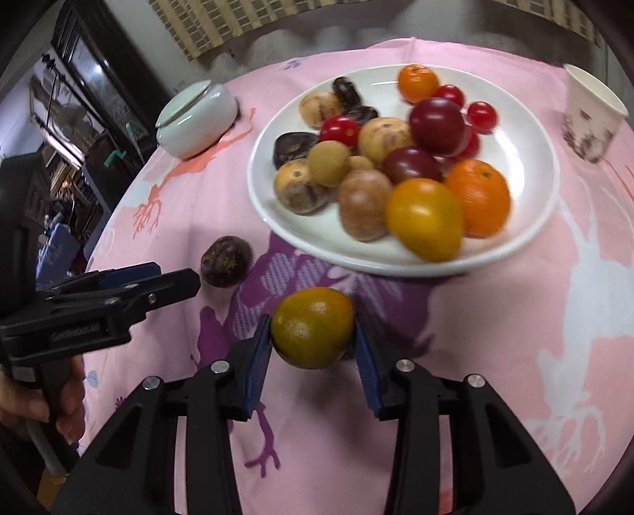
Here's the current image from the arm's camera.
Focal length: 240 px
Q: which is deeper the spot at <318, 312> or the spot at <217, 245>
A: spot at <217, 245>
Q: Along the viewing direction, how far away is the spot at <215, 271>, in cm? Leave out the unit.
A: 16.9
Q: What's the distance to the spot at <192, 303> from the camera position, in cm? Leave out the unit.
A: 18.6
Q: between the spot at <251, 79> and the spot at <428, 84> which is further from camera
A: spot at <251, 79>
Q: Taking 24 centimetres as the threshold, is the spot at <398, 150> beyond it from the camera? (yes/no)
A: No
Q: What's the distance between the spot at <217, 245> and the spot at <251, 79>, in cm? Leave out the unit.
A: 41.3
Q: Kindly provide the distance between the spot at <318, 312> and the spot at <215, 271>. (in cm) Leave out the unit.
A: 9.9
